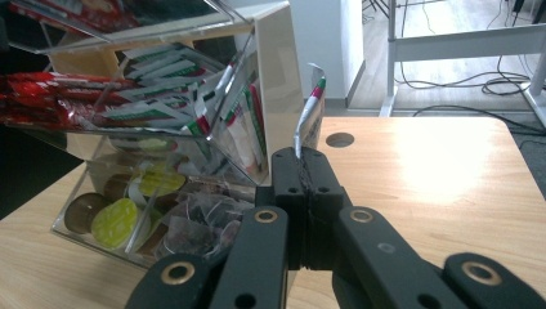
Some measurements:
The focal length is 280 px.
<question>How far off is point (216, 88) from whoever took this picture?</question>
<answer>Somewhere near 19.0 cm.</answer>
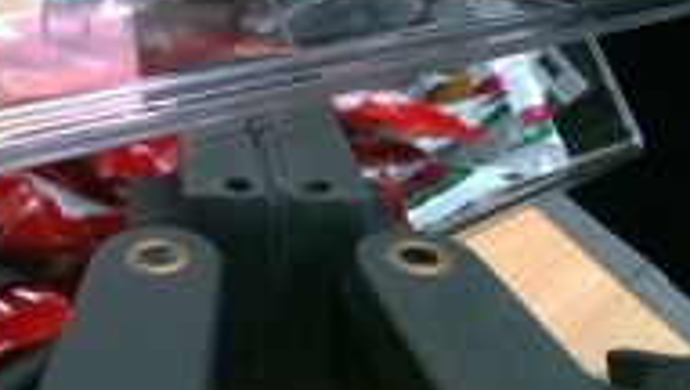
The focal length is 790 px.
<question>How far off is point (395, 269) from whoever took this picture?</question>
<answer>Somewhere near 7.9 cm.</answer>
